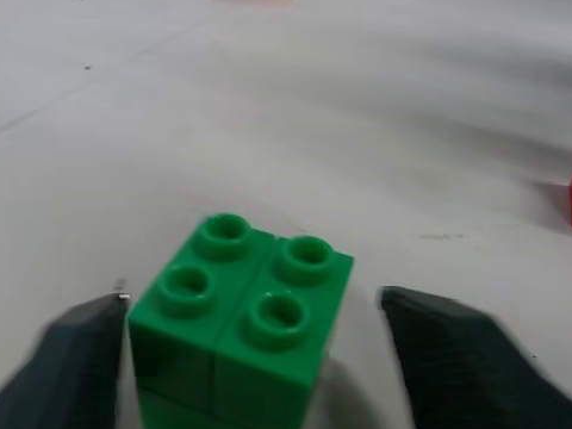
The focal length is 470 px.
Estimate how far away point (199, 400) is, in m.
0.086
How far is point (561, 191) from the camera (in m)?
0.179
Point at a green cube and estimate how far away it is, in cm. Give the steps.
Pixel: (238, 342)
Endpoints: (130, 314), (317, 373)
Apparent size = √((317 - 130)² + (373 - 314)²) = 196 px
True size ≈ 3.5 cm
Distance = focal length · true size / apparent size = 470 · 3.5 / 196 = 8.4 cm
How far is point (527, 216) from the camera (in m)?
0.167
